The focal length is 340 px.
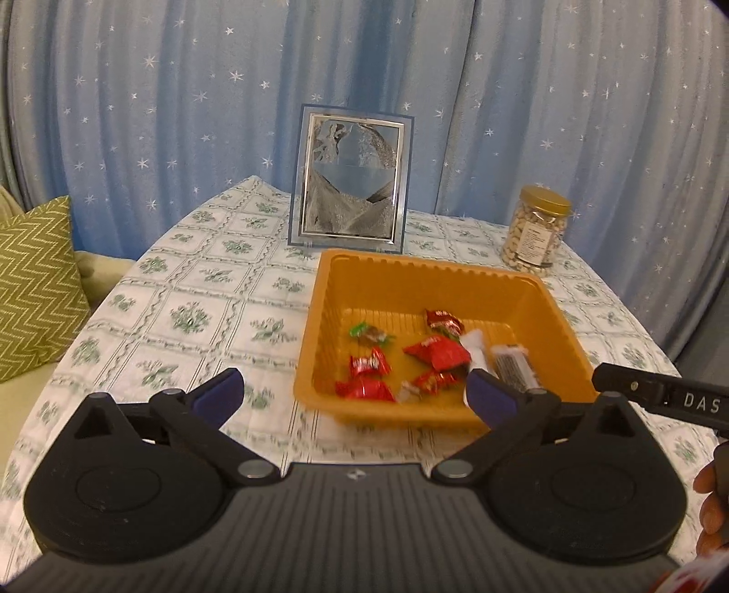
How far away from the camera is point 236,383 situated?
12.6cm

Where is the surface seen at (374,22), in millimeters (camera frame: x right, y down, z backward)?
(40, -576, -572)

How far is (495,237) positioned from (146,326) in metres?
0.641

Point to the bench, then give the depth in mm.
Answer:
(205, 292), 393 mm

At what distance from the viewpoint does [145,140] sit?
2.185 ft

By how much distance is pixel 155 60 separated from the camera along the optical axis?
1.831 ft

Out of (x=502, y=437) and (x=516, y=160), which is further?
(x=516, y=160)

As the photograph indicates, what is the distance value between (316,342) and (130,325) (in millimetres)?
236

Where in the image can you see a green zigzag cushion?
[36,283]

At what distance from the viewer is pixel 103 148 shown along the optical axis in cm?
71.2

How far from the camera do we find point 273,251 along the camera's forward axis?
1.641ft

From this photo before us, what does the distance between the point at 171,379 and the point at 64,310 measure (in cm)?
61.5

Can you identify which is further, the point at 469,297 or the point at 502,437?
the point at 469,297

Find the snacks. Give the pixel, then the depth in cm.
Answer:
[434,353], 30.9 cm

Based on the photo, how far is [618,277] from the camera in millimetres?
807

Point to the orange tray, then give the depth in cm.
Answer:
(315, 329), 27.5 cm

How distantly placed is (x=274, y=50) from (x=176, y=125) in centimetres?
29.9

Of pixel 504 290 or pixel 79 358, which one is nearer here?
pixel 79 358

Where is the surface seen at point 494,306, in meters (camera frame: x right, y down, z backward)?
(0.172, 0.023, -0.399)

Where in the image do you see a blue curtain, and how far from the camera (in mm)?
(182, 114), 656 mm

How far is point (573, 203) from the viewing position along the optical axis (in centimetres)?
79.5

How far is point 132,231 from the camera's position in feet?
2.778
